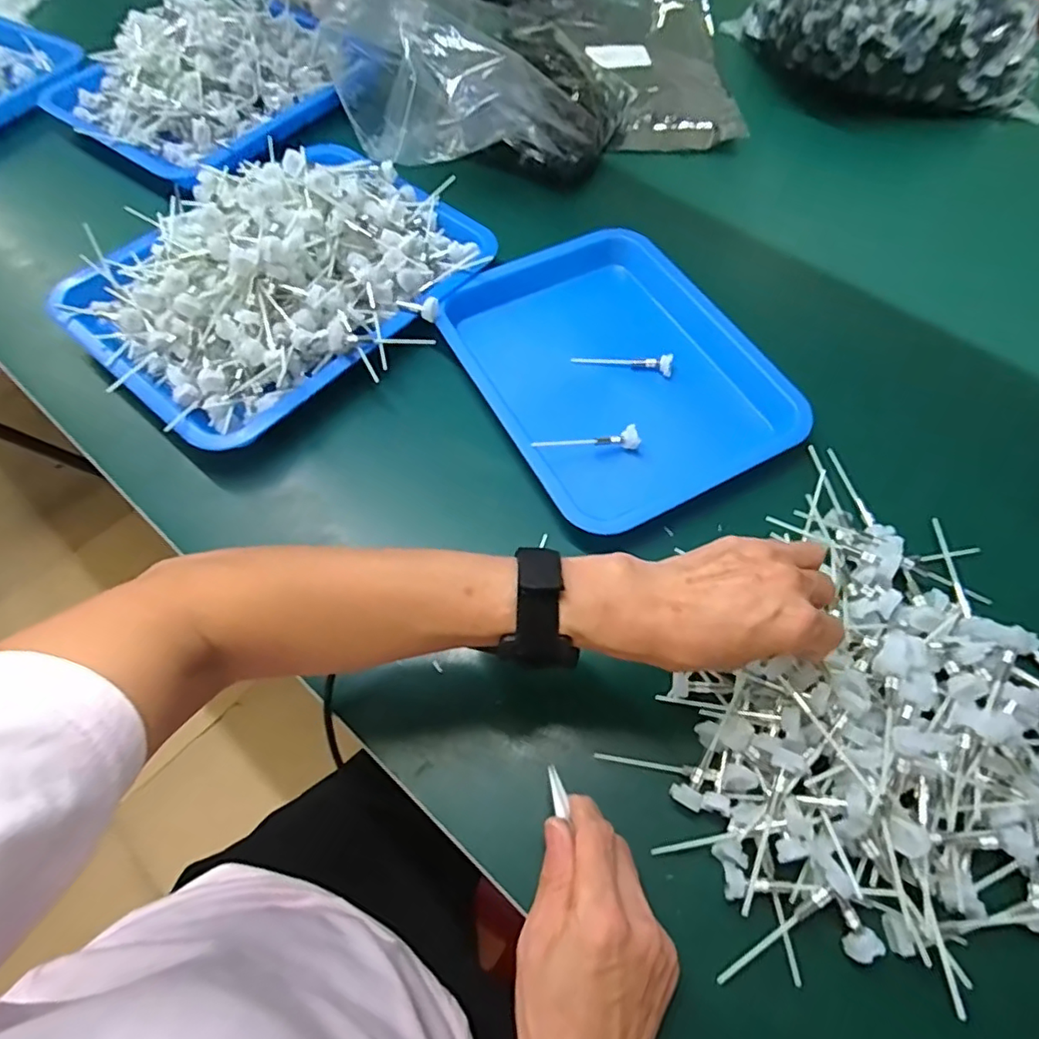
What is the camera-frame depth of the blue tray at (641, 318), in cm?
50.7
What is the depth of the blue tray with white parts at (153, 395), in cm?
50.7
